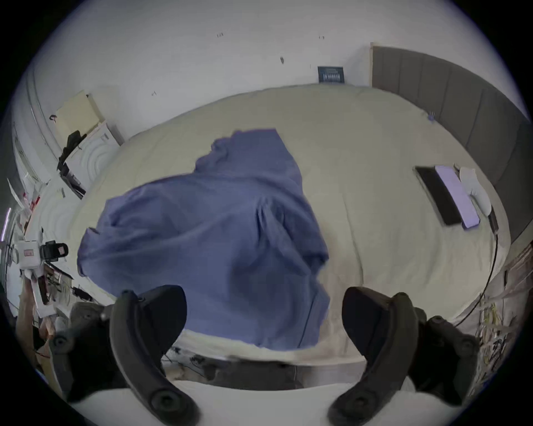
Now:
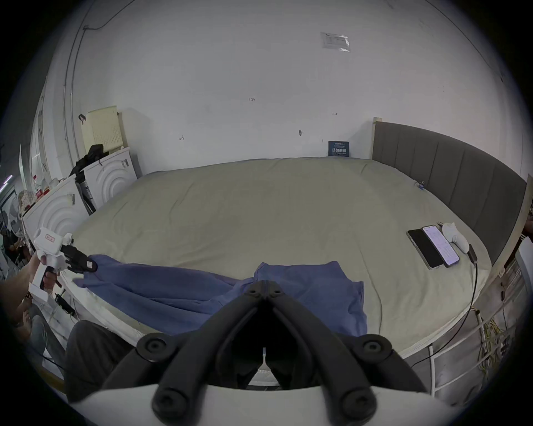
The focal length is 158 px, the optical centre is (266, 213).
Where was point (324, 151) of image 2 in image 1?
[313, 77]
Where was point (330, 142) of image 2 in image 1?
[320, 68]
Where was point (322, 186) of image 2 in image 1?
[302, 111]
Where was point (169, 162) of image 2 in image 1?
[146, 121]
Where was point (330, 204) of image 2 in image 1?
[308, 130]
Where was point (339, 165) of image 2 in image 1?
[329, 90]
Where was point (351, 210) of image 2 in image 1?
[336, 136]
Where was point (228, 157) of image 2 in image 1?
[204, 99]
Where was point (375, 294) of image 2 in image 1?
[356, 263]
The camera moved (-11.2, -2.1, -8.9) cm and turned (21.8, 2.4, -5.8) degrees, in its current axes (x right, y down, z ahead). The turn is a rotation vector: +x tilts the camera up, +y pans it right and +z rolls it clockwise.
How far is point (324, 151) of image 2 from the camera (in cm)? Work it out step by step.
In image 1: (313, 77)
Lens distortion: too large to triangulate
Depth ≈ 112.8 cm
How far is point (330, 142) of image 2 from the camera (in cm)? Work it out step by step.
In image 1: (320, 68)
Lens distortion: too large to triangulate
Depth ≈ 108.6 cm
